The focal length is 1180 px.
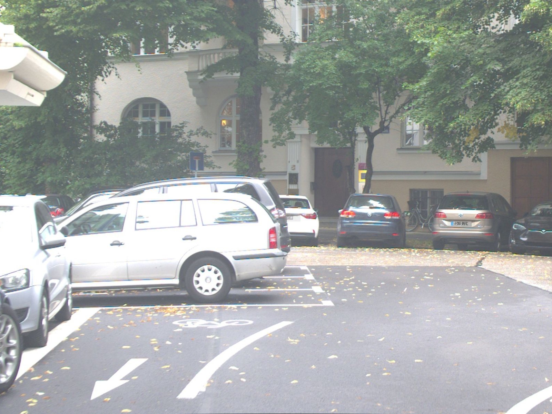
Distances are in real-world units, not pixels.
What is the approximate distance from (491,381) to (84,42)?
29451 mm

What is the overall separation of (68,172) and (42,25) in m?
7.28

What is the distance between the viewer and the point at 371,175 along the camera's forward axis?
138 feet

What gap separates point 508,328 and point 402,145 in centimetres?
2880

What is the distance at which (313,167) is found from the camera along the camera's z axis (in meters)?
43.3

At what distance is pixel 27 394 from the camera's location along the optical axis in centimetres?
861

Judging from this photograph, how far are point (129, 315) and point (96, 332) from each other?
285 cm

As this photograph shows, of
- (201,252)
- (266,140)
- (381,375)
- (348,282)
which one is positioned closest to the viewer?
(381,375)

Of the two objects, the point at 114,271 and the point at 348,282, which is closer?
the point at 114,271

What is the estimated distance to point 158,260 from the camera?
1546cm

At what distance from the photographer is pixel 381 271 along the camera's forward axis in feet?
69.4

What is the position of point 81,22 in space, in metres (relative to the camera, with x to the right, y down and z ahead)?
(-5.53, -5.20, 33.60)

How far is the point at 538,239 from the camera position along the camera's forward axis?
2829cm

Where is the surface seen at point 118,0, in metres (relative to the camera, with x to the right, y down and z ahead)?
(-4.07, -5.31, 30.52)

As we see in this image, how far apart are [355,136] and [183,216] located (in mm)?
20499

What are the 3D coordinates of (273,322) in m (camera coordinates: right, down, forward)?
(-0.03, 1.28, 13.26)

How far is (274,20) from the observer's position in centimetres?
3596

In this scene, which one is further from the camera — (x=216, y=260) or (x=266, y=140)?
(x=266, y=140)

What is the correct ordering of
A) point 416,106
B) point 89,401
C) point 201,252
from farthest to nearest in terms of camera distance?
point 416,106
point 201,252
point 89,401

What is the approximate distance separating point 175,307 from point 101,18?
57.3ft

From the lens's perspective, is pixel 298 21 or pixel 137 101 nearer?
pixel 298 21

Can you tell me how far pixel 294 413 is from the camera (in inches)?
308

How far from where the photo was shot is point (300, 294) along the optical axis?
661 inches
